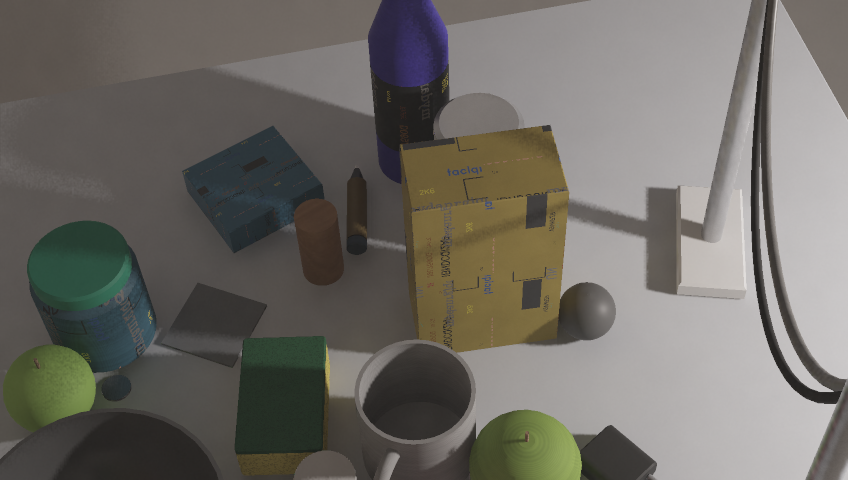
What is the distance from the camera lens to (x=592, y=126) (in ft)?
3.683

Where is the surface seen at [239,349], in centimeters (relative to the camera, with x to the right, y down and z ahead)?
(-13.7, 8.2, 99.4)

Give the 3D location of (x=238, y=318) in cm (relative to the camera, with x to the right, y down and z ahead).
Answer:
(-14.1, 5.9, 101.1)

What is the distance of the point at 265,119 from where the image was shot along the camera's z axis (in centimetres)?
113.9

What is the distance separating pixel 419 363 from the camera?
3.015ft

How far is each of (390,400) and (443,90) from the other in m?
0.243

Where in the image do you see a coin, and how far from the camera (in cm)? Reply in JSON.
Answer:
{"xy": [116, 388], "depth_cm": 97.7}

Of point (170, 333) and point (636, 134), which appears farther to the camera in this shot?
point (636, 134)

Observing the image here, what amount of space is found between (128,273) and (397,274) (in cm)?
21.1

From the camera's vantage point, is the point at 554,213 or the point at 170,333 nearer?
the point at 554,213

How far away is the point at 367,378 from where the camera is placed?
89.7 cm

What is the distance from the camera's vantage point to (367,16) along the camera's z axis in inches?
100.03

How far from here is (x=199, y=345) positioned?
997mm

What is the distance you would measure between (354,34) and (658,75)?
141.7 cm

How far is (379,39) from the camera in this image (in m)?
0.979

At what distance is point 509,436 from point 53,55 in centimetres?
185.9

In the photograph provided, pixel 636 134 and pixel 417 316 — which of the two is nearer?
pixel 417 316

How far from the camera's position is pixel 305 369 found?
0.940m

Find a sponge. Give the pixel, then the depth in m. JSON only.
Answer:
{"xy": [282, 403], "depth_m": 0.924}
